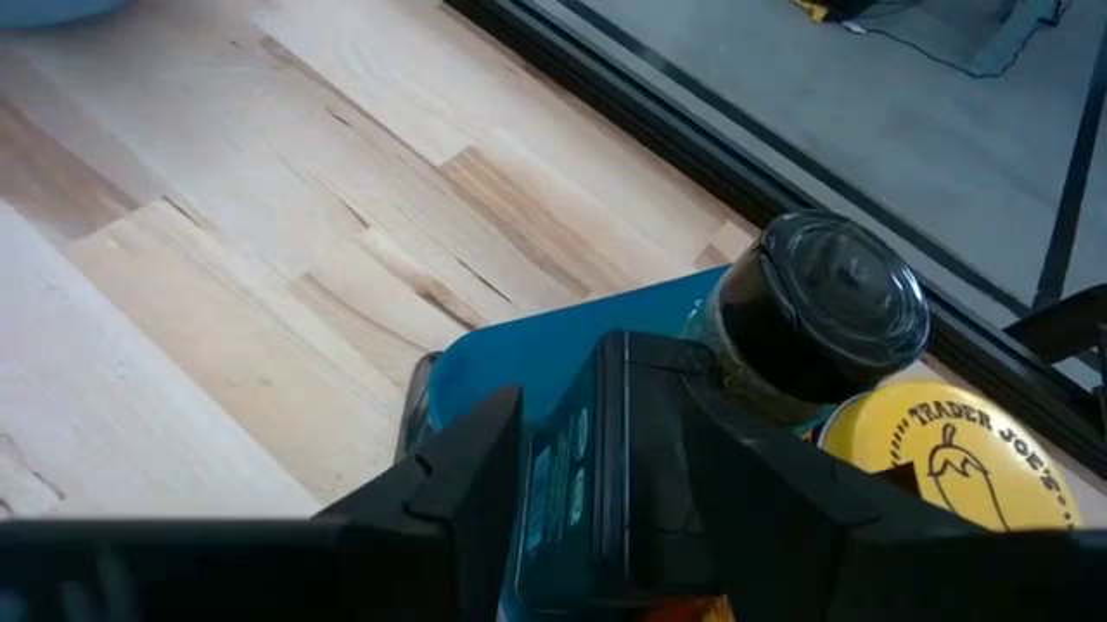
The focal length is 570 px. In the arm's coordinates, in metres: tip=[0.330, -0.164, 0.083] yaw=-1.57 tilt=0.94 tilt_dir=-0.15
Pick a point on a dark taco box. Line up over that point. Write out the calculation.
Dark taco box: pixel (604, 458)
Where the gripper would land: (581, 445)
Gap right in the picture ≈ 0.004 m
Gap up in the picture ≈ -0.004 m
Picture right, in the arm's axes = (cos(yaw), sin(yaw)) = (cos(-1.57), sin(-1.57)) = (0.001, -1.000)
Picture up, in the arm's axes = (-sin(yaw), cos(yaw)) = (1.000, 0.001)
Move = gap right · picture right + gap up · picture up = 0.004 · (0.001, -1.000) + (-0.004) · (1.000, 0.001) = (-0.004, -0.004) m
New position = tip + move = (0.330, -0.164) + (-0.004, -0.004) = (0.326, -0.168) m
Distance to move = √((-0.004)² + (-0.004)²) = 0.006 m
Lined up before moving (within 0.02 m)? 0.006 < 0.02, so yes
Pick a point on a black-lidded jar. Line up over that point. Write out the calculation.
Black-lidded jar: pixel (822, 303)
Where the gripper would land: (581, 445)
Gap right in the picture ≈ 0.048 m
Gap up in the picture ≈ 0.025 m
Picture right, in the arm's axes = (cos(yaw), sin(yaw)) = (cos(-1.57), sin(-1.57)) = (0.001, -1.000)
Picture up, in the arm's axes = (-sin(yaw), cos(yaw)) = (1.000, 0.001)
Move = gap right · picture right + gap up · picture up = 0.048 · (0.001, -1.000) + 0.025 · (1.000, 0.001) = (0.025, -0.048) m
New position = tip + move = (0.330, -0.164) + (0.025, -0.048) = (0.355, -0.212) m
Distance to move = √(0.025² + (-0.048)²) = 0.054 m
Lined up before moving (within 0.02 m)? 0.054 ≥ 0.02, so no
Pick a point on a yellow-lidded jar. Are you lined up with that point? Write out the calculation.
Yellow-lidded jar: pixel (943, 458)
Where the gripper would land: (581, 445)
Gap right in the picture ≈ 0.062 m
Gap up in the picture ≈ -0.009 m
Picture right, in the arm's axes = (cos(yaw), sin(yaw)) = (cos(-1.57), sin(-1.57)) = (0.001, -1.000)
Picture up, in the arm's axes = (-sin(yaw), cos(yaw)) = (1.000, 0.001)
Move = gap right · picture right + gap up · picture up = 0.062 · (0.001, -1.000) + (-0.009) · (1.000, 0.001) = (-0.009, -0.062) m
New position = tip + move = (0.330, -0.164) + (-0.009, -0.062) = (0.321, -0.226) m
Distance to move = √((-0.009)² + (-0.062)²) = 0.063 m
Lined up (within 0.02 m)? 0.063 ≥ 0.02, so no
